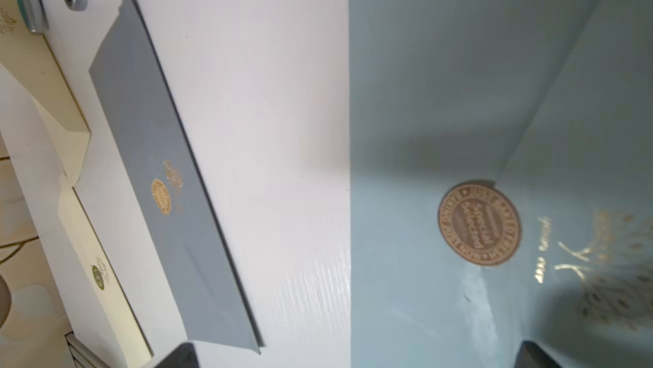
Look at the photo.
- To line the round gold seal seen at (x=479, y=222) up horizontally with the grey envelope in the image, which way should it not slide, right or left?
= right
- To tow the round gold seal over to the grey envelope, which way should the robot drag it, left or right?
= left
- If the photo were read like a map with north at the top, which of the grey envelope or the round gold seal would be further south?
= the round gold seal
